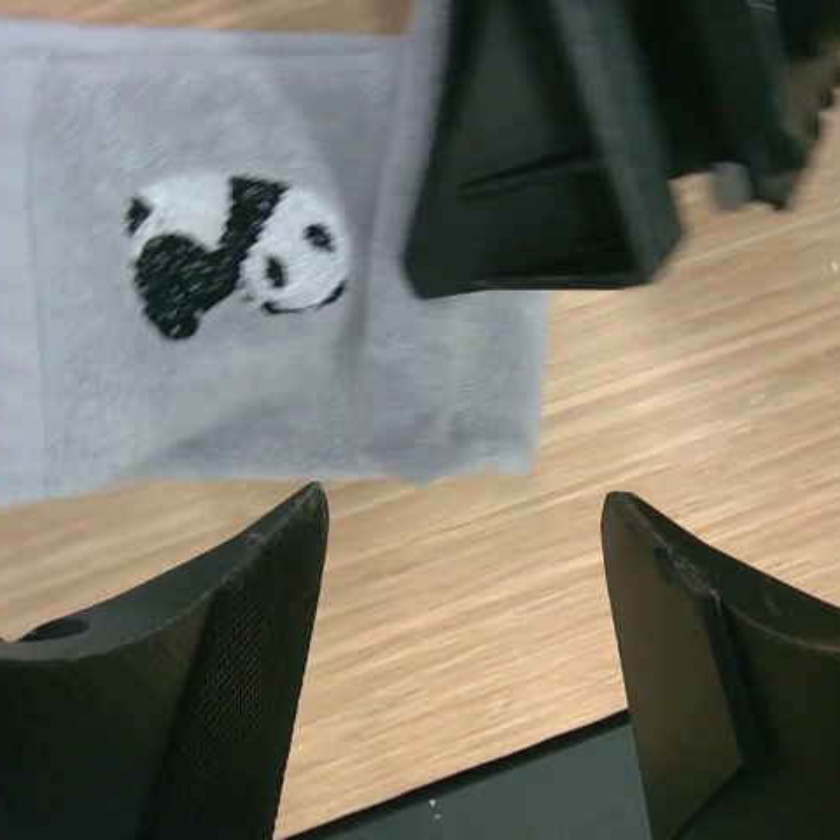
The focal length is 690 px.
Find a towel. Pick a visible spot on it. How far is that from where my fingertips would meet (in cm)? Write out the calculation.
Where the fingertips would meet: at (470, 508), depth ≈ 14.9 cm
Towel: at (198, 310), depth ≈ 20.2 cm
Ahead = object depth - fingertip depth = 20.2 - 14.9 = 5.3 cm
Right of the fingertips ≈ -8.2 cm
Down from the fingertips ≈ -5.2 cm
Total distance = √(ahead² + right² + down²) = √(5.3² + (-8.2)² + (-5.2)²) = 11.1 cm
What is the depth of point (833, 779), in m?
0.06
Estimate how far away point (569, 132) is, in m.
0.13
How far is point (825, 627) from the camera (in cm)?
7.5
